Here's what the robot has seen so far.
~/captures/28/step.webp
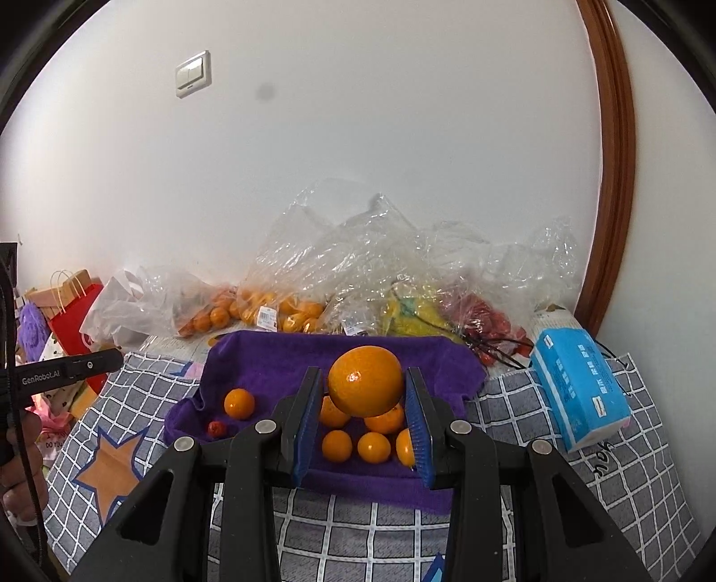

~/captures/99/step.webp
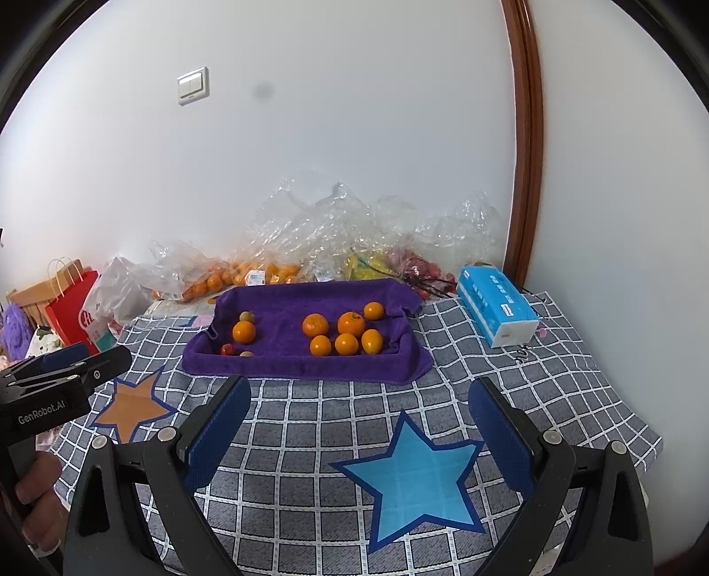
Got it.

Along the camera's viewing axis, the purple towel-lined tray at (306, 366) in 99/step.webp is 362 mm out.
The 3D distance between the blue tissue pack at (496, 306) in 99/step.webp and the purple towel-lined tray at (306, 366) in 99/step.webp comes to 298 mm.
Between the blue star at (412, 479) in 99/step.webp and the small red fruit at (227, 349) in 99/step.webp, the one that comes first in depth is the blue star.
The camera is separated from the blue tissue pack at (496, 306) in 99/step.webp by 387 mm.
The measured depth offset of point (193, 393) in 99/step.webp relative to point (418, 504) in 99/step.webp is 129 mm.
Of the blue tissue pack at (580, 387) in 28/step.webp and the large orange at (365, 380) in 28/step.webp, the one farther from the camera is the blue tissue pack.
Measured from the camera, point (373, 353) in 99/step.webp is 391 mm away.
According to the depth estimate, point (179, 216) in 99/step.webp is 582 mm from the camera.
